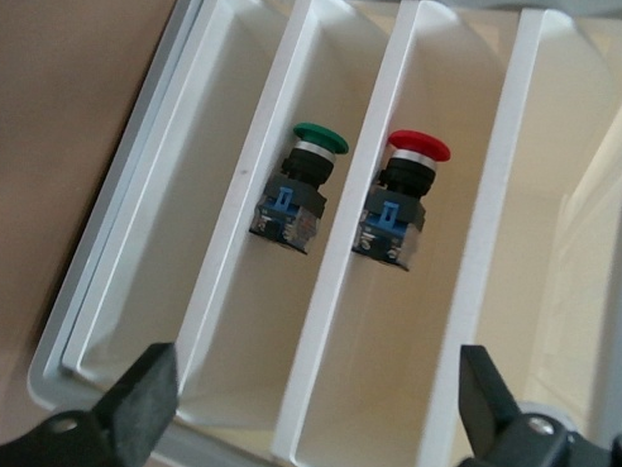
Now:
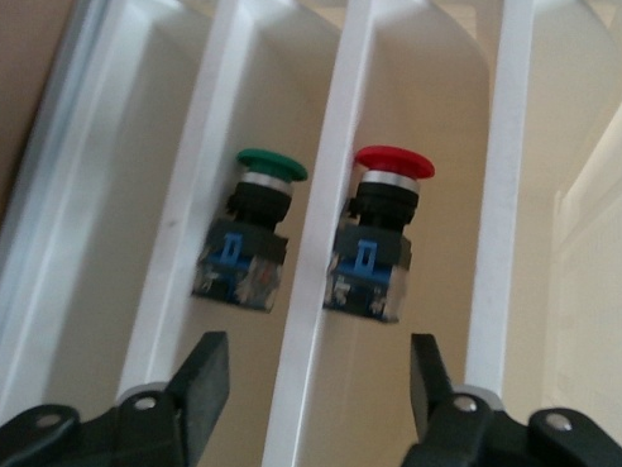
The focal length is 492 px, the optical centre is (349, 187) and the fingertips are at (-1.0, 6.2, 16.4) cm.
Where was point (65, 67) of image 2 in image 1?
[169, 46]
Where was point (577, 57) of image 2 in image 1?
[577, 77]
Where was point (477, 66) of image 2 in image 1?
[496, 75]
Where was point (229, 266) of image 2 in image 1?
[281, 212]
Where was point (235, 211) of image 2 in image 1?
[288, 172]
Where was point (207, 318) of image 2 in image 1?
[260, 251]
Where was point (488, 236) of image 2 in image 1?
[481, 205]
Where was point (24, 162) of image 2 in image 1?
[132, 116]
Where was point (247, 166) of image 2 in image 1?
[300, 136]
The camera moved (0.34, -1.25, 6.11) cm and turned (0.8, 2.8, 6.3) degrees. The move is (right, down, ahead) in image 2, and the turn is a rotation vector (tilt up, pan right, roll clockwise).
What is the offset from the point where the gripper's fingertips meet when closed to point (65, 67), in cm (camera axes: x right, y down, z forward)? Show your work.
Match in image 1: (169, 46)
Lens distortion: small
With the camera's turn undone = (169, 46) rotated by (-0.8, -2.8, -6.3) degrees = (128, 73)
Shift in x = 128 − 65 = 63 px
Pixels from centre = 128 − 349 = -221 px
Depth = (focal length × move right − pixels from centre × move ahead) / shift = (492 × 0.34 − (-221) × 6.11) / 63 = (167.28 − (-1350.31)) / 63 = 1517.59 / 63 = 24.1 cm
Right of the camera ≈ -14.1 cm
Down from the camera ≈ -6.0 cm
Offset = (right, down, depth) − fingertips = (-14.1, -6.0, 24.1) − (-1.0, 6.2, 16.4) = (-13.1, -12.2, 7.7) cm
If I closed now, would that point be between the fingertips? no
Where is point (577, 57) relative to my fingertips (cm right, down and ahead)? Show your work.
Match in image 1: (577, 77)
Lens distortion: small
With the camera's turn undone = (577, 77) rotated by (-0.8, -2.8, -6.3) degrees = (535, 64)
Shift in x = 535 − 577 = -42 px
Pixels from centre = 535 − 349 = 186 px
Depth = (focal length × move right − pixels from centre × move ahead) / shift = (492 × 0.34 − 186 × 6.11) / (-42) = (167.28 − 1136.46) / (-42) = -969.18 / (-42) = 23.1 cm
Right of the camera ≈ 10.9 cm
Down from the camera ≈ -6.2 cm
Offset = (right, down, depth) − fingertips = (10.9, -6.2, 23.1) − (-1.0, 6.2, 16.4) = (11.9, -12.4, 6.7) cm
If I closed now, would that point be between the fingertips? no
